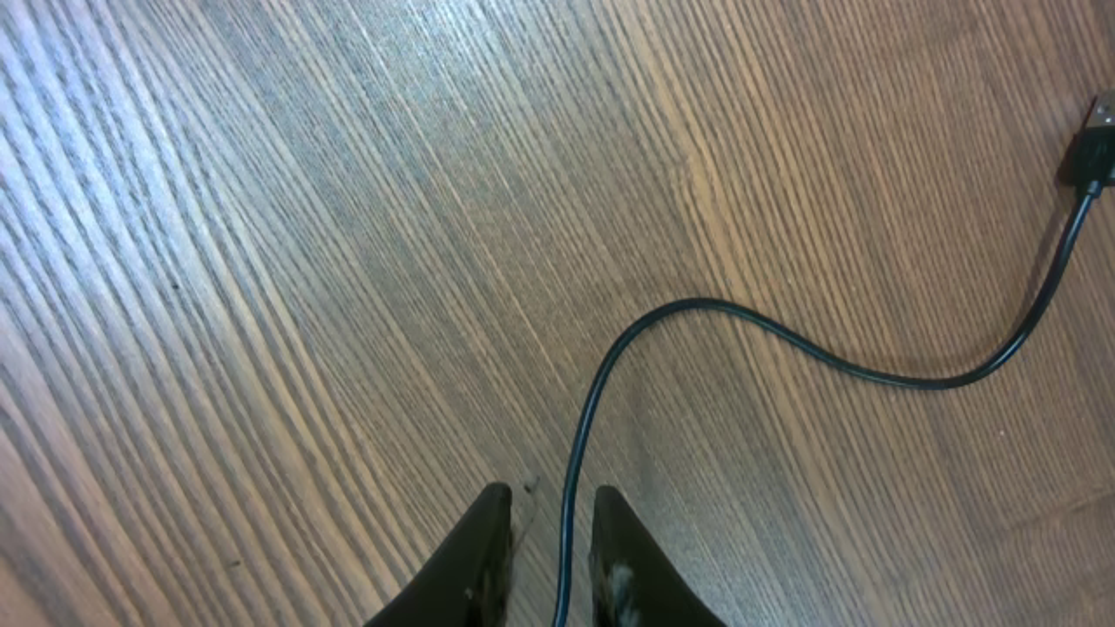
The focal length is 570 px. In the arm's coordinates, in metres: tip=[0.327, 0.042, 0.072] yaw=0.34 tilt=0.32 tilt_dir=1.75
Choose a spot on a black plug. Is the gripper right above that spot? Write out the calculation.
Black plug: pixel (1086, 166)
Where the gripper would land: (542, 383)
Offset right in the picture ≈ 0.167 m
Offset up in the picture ≈ 0.069 m
Picture right, in the arm's axes = (cos(yaw), sin(yaw)) = (cos(0.34), sin(0.34)) = (0.943, 0.333)
Picture up, in the arm's axes = (-sin(yaw), cos(yaw)) = (-0.333, 0.943)
Move = offset right · picture right + offset up · picture up = 0.167 · (0.943, 0.333) + 0.069 · (-0.333, 0.943) = (0.135, 0.121) m
New position = tip + move = (0.327, 0.042) + (0.135, 0.121) = (0.462, 0.163) m
Length of the move = √(0.135² + 0.121²) = 0.181 m
Lined up (within 0.02 m)? 0.181 ≥ 0.02, so no
